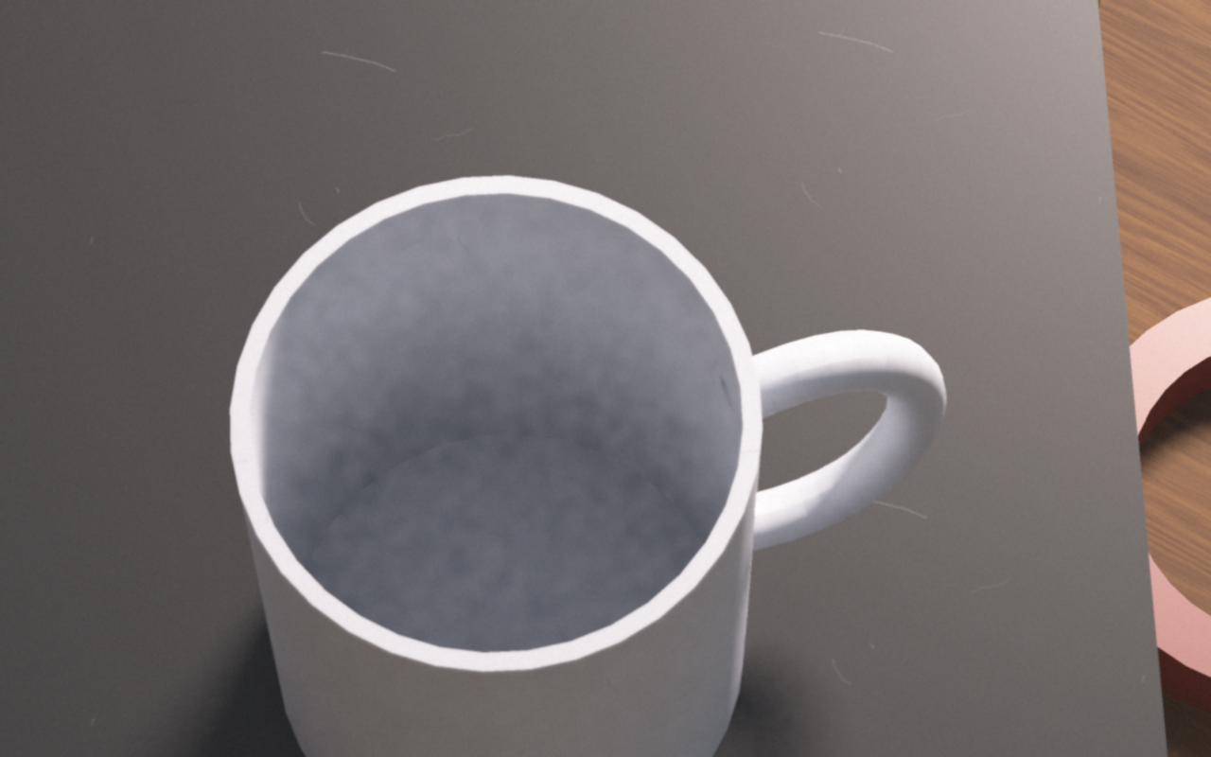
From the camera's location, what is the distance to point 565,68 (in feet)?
2.92

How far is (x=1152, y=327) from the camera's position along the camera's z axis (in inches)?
43.84

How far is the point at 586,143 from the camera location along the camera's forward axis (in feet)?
2.90

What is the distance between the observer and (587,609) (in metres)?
0.84

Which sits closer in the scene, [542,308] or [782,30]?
[542,308]

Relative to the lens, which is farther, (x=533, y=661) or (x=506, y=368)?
(x=506, y=368)

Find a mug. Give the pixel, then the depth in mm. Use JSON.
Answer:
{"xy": [529, 476], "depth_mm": 854}

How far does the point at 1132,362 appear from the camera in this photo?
1.11 m

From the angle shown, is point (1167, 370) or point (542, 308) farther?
point (1167, 370)

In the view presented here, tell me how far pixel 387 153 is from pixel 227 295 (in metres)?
0.04

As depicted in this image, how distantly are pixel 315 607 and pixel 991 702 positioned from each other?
162 mm

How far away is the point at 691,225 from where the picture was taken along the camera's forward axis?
877 mm

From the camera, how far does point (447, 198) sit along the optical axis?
2.481ft

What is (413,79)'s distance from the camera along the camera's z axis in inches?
34.97

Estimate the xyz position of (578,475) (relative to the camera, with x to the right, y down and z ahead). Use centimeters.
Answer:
(-0.5, 1.8, 85.4)

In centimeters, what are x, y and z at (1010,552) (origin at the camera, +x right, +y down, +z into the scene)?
(7.4, 3.2, 85.2)

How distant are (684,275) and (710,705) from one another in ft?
0.29

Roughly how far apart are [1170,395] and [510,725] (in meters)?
0.40
